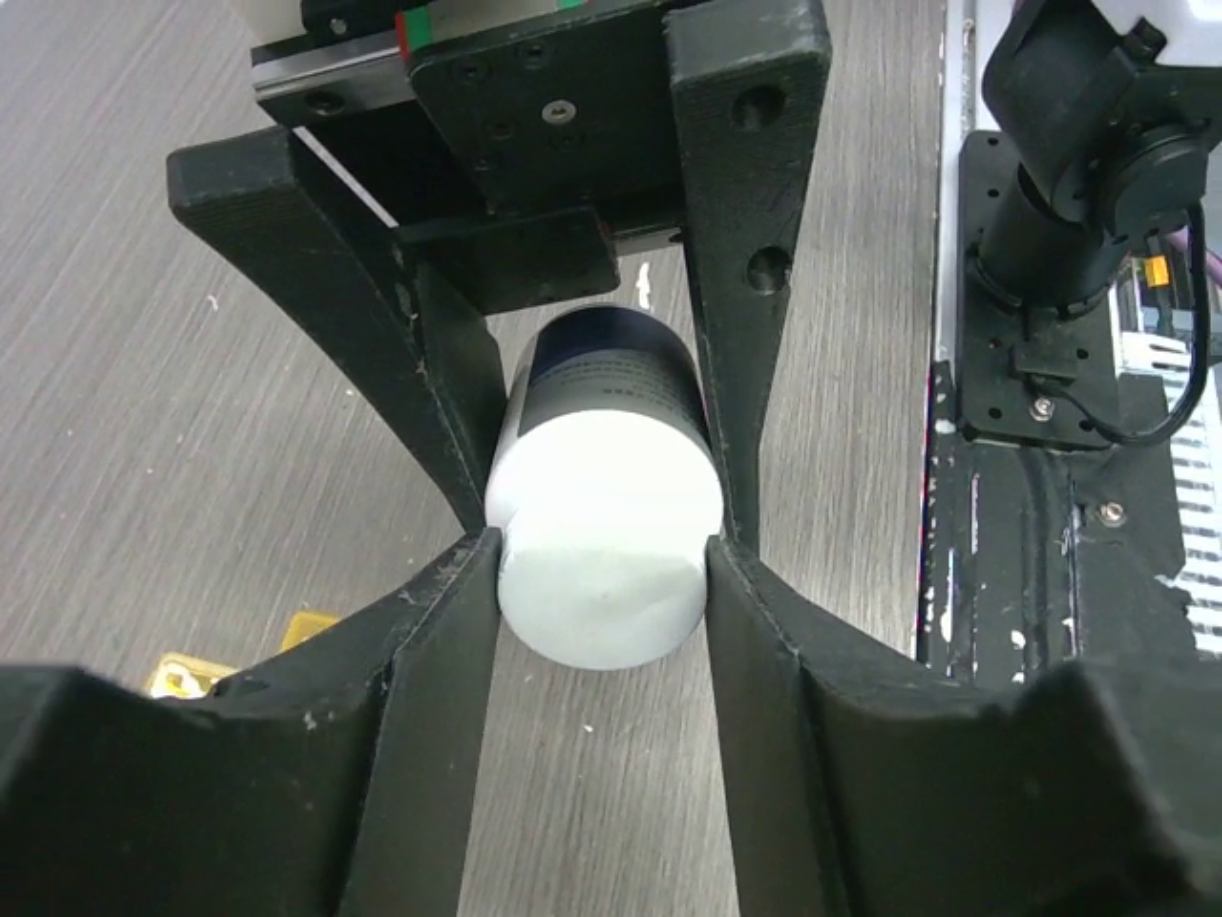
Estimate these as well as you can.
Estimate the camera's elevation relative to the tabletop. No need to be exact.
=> 32 cm
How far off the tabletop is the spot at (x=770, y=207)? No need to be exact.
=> 23 cm
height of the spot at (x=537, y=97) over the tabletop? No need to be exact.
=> 24 cm
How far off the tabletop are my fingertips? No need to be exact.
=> 18 cm
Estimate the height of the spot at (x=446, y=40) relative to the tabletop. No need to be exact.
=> 26 cm
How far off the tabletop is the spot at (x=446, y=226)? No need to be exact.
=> 21 cm
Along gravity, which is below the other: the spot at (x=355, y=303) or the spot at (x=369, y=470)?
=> The spot at (x=369, y=470)
